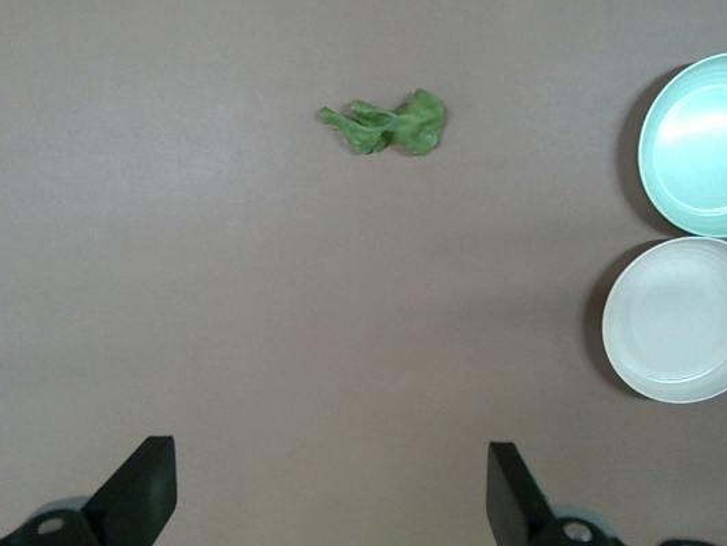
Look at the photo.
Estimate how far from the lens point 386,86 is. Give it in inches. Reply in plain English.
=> From where the picture was taken, point 386,86 is about 23.0 in away.
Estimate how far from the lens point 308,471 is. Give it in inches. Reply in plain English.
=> From where the picture was taken, point 308,471 is about 26.0 in away.
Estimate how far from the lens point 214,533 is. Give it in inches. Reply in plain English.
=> From where the picture was taken, point 214,533 is about 26.6 in away.
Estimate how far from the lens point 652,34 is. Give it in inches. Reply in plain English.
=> From where the picture was taken, point 652,34 is about 22.6 in away.
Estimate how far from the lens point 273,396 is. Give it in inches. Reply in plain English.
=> From where the picture was taken, point 273,396 is about 25.4 in away.
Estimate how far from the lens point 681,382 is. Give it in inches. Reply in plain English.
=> From where the picture was taken, point 681,382 is about 24.8 in away.
